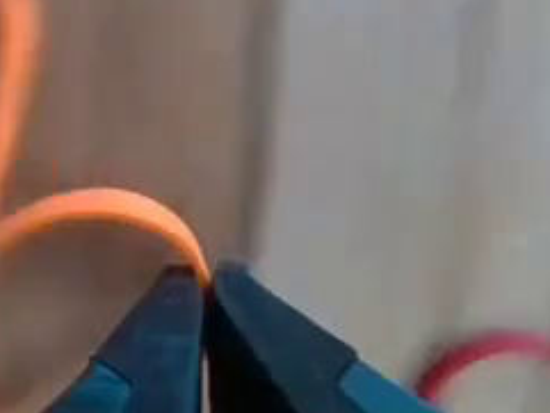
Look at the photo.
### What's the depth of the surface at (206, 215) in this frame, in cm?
about 11.3 centimetres

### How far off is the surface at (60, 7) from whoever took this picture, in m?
about 0.097 metres

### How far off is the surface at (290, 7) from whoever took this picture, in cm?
about 10.7 centimetres

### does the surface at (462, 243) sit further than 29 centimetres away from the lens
no

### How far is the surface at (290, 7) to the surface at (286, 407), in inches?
about 2.4 inches

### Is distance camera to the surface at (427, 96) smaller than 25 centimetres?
yes

